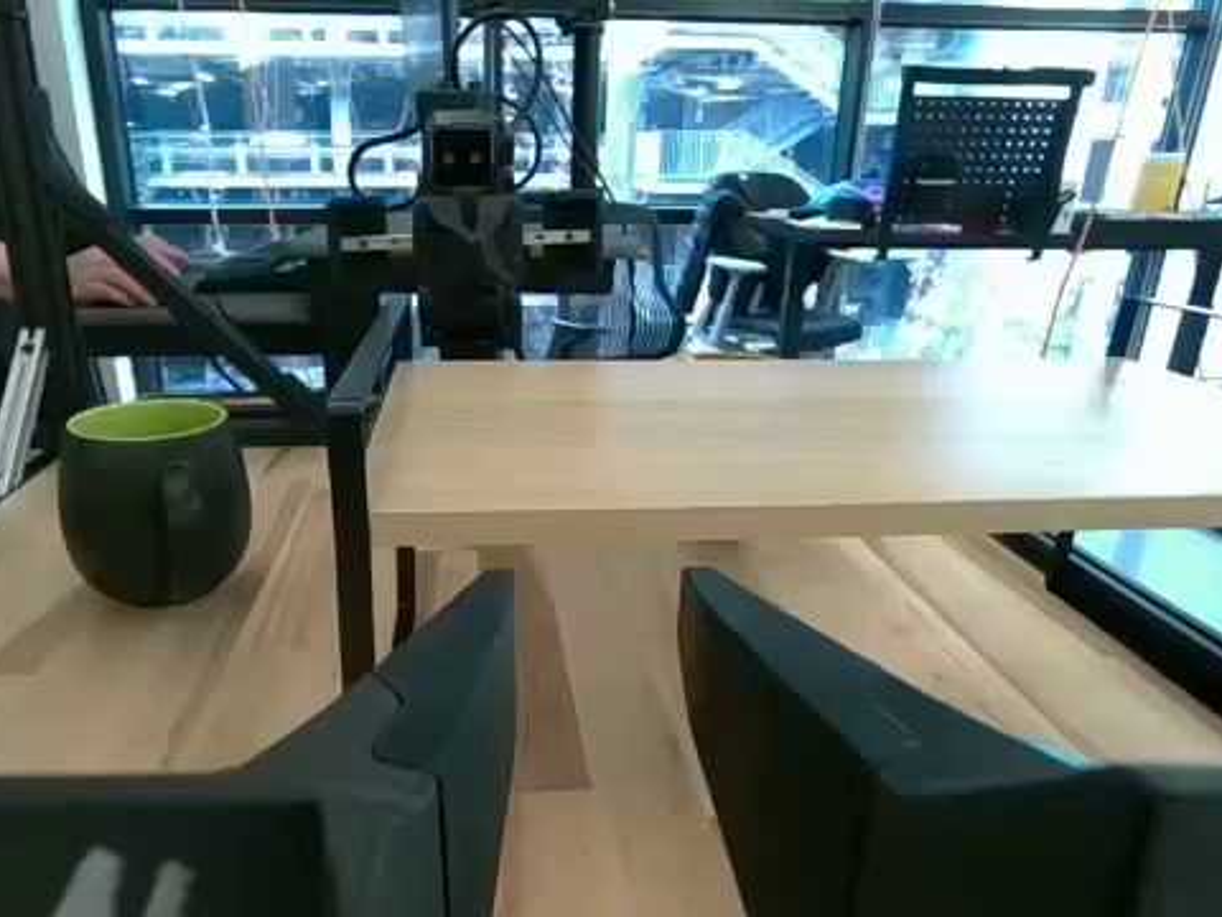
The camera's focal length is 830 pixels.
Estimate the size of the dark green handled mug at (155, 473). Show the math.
Actual size ≈ 11.9 cm
Edge pixels: (155, 401), (155, 604)
Apparent size = 604 - 401 = 203 px
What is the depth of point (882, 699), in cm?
6.9
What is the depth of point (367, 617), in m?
0.259
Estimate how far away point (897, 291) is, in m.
3.331
